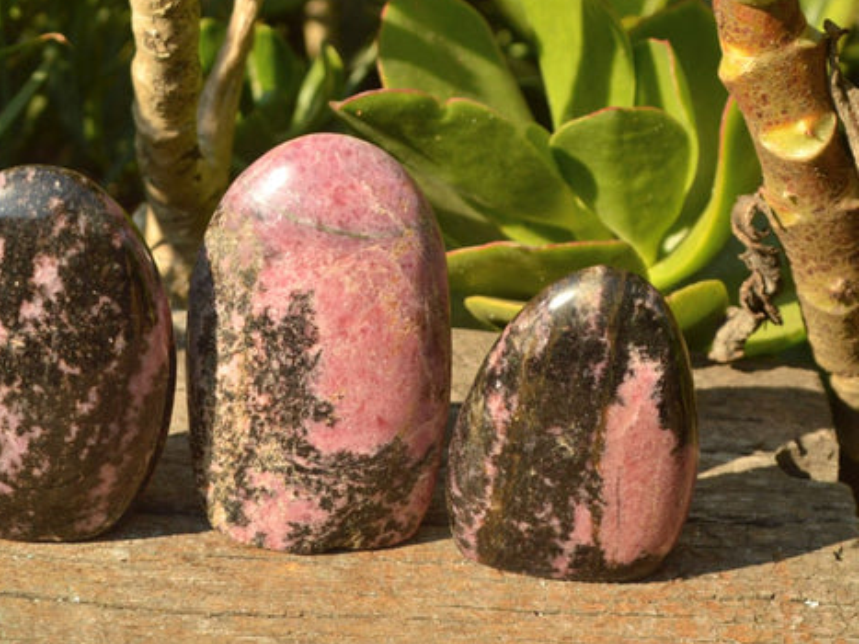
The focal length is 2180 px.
- how far between the large rhodonite free form @ (320,352) and the green leaf @ (473,168)
A) 79 millimeters B) 144 millimeters
- B
- how far between pixel (297,295) and pixel (265,446)
A) 87 millimeters B) 44 millimeters C) 174 millimeters D) 347 millimeters
- B
- how far between pixel (845,194) and pixel (80,313)
A) 229 millimeters B) 455 millimeters
- A
- If I'm looking through this camera, how far away is the large rhodonite free form @ (320,352)?
A) 575 millimeters B) 340 millimeters C) 119 millimeters D) 201 millimeters
- A
- Along the viewing direction, how far away is pixel (297,295)?
A) 108 millimeters B) 328 millimeters C) 188 millimeters D) 573 millimeters
- D
- Find the distance between pixel (265,446) and the camera.
A) 587 millimeters B) 846 millimeters
- A
- Pixel (80,313) and the green leaf @ (473,168): which one is nearer to the camera?
A) pixel (80,313) B) the green leaf @ (473,168)
- A
- What's the range from the camera to pixel (845,194)?
A) 1226 millimeters B) 636 millimeters
- B
